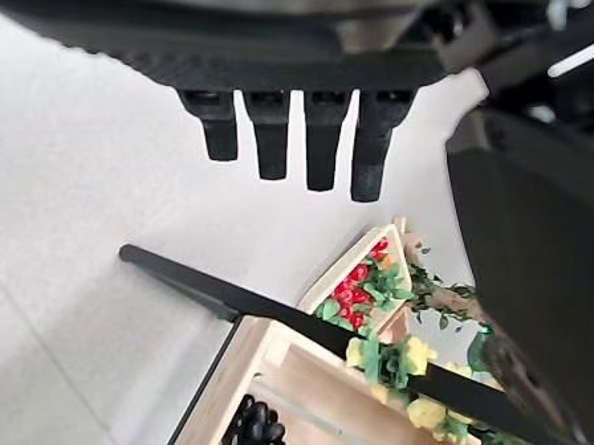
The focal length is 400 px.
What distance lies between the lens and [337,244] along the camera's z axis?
1.172 meters

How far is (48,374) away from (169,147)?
40.9cm

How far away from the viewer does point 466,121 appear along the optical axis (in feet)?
0.239

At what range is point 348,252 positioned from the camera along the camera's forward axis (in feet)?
3.765

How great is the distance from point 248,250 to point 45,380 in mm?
435

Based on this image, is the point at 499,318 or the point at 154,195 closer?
the point at 499,318

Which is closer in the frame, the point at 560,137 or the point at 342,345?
the point at 560,137

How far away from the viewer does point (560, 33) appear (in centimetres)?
5.7

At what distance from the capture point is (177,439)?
40.1cm

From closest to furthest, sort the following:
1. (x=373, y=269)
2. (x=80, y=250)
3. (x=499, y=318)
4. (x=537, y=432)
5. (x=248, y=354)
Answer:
1. (x=499, y=318)
2. (x=537, y=432)
3. (x=248, y=354)
4. (x=80, y=250)
5. (x=373, y=269)

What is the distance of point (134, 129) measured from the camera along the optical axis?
65.5cm

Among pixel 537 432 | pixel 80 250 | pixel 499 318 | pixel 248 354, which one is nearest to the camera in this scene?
pixel 499 318

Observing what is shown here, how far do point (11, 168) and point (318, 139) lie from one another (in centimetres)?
56.4

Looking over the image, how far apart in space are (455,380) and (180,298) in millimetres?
569

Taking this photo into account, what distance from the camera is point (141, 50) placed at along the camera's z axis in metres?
0.063

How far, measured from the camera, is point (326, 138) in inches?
5.13

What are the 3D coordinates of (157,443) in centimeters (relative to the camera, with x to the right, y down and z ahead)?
(-27.4, 43.3, 79.2)

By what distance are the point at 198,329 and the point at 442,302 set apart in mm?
741

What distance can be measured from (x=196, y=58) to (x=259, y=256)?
86.8 centimetres

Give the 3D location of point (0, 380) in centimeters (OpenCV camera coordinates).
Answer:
(-42.2, 22.6, 57.1)

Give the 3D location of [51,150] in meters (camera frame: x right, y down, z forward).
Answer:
(-0.350, -0.103, 0.568)

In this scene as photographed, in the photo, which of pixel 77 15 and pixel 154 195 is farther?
pixel 154 195

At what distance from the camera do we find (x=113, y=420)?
0.714m
